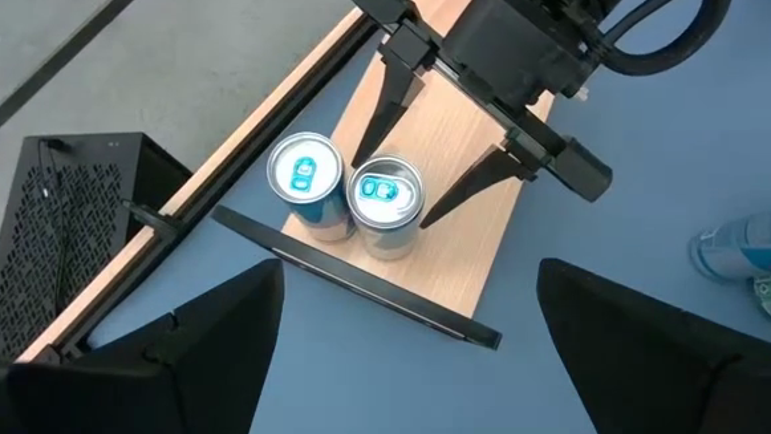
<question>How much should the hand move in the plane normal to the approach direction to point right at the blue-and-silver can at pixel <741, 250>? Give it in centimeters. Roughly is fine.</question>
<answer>32 right; 11 down</answer>
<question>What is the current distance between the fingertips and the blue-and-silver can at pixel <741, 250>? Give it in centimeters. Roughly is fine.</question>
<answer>41</answer>
